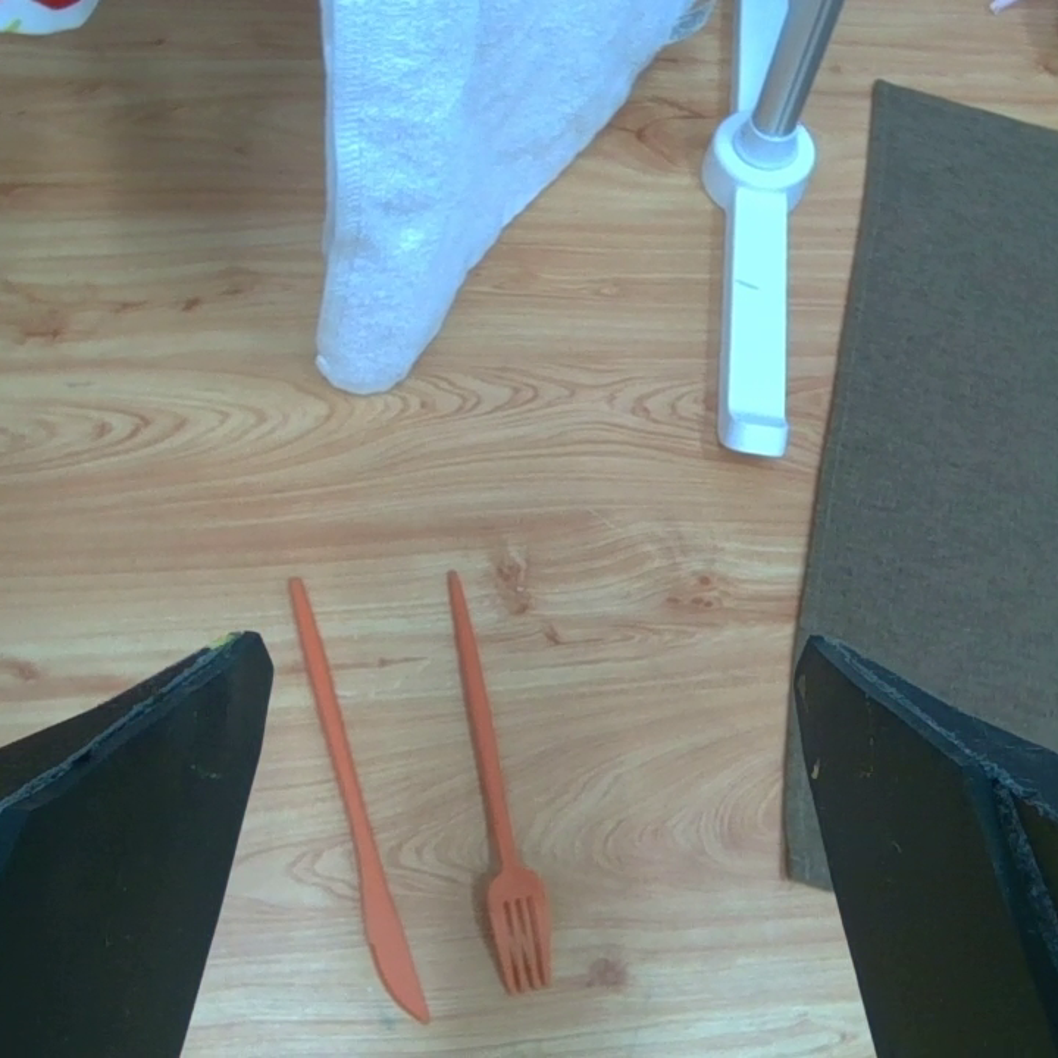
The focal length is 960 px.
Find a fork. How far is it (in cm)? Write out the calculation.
Position in the image: (513, 898)
Endpoints: (448, 580), (535, 990)
Span in the image = sqrt((535 - 448)^2 + (990 - 580)^2) = 419 px
True span: about 17.4 cm
Depth = focal length * true span / span in the image = 960 * 17.4 / 419 = 39.9 cm
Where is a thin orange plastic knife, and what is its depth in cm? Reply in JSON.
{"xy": [388, 945], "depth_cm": 37.6}
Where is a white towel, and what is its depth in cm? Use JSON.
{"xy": [532, 60], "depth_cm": 37.9}
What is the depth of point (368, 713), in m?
0.41
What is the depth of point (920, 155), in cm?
56.9
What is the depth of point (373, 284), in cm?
35.0
